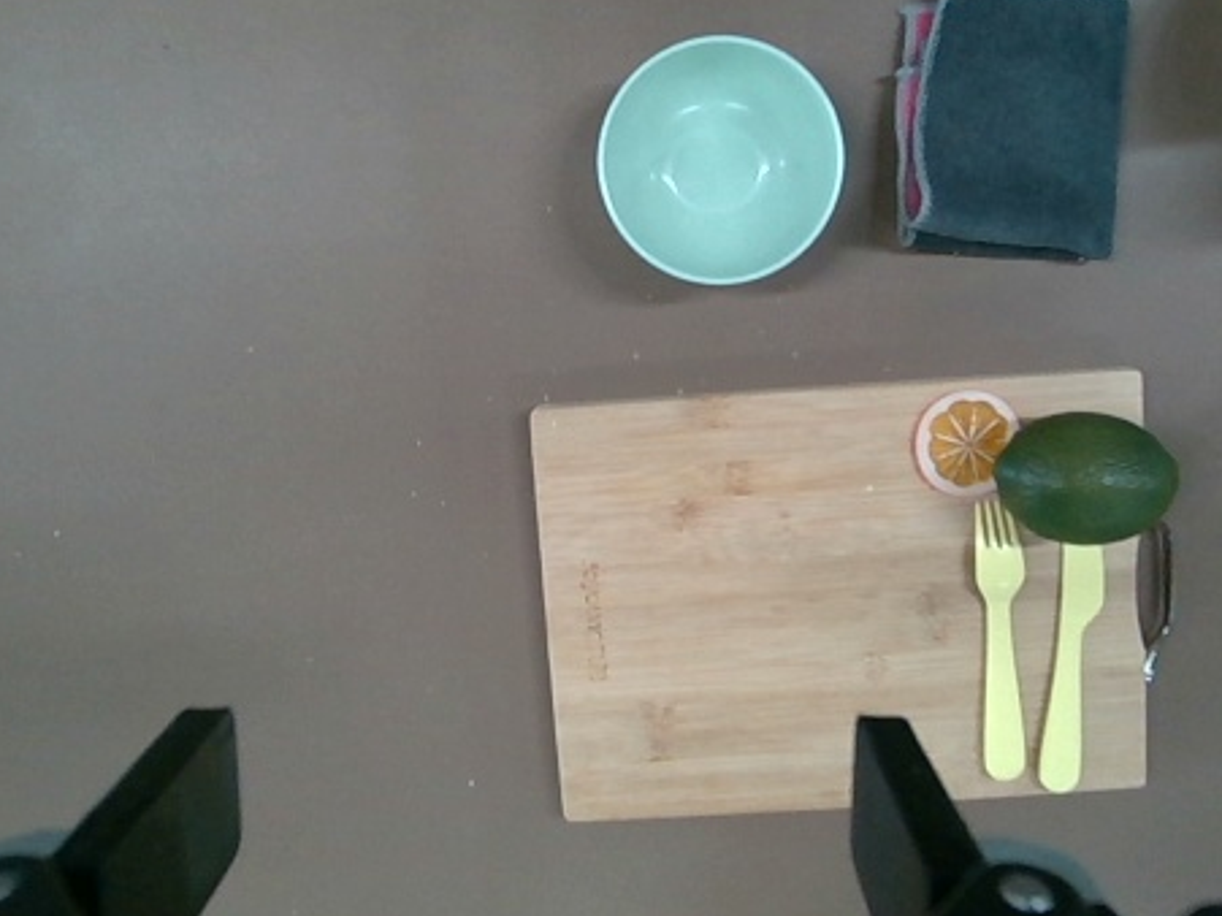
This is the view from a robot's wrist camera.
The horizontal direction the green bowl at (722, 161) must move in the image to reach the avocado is right.
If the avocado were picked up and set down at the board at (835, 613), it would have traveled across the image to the left.
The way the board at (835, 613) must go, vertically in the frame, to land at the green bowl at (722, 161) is up.
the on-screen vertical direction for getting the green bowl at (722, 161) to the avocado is down
